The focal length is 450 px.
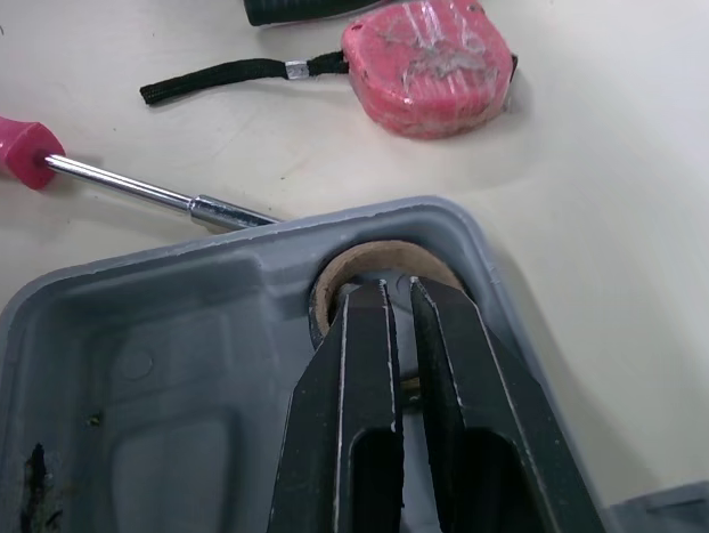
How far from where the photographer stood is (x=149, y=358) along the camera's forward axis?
0.354 ft

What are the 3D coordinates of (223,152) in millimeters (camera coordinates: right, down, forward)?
(-43, -38, 149)

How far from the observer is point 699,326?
0.120 m

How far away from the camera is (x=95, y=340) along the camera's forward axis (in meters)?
0.113

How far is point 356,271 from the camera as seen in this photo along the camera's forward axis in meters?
0.117

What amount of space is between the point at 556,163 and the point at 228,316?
115 mm

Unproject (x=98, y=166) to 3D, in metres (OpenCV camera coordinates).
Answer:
(-0.084, -0.033, 0.145)

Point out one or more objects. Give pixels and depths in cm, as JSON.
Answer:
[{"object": "brown tape roll", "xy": [383, 258], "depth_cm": 11.6}]

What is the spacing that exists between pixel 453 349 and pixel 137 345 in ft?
0.265

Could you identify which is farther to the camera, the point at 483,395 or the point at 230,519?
the point at 230,519

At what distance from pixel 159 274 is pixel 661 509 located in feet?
0.383

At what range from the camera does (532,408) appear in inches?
2.40

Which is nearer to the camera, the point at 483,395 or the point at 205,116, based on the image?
the point at 483,395

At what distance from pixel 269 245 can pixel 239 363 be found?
0.030 meters

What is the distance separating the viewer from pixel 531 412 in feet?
0.197

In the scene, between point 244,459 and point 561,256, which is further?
point 561,256

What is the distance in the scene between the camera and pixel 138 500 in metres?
0.093

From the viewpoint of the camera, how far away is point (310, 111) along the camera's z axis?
15.9 centimetres
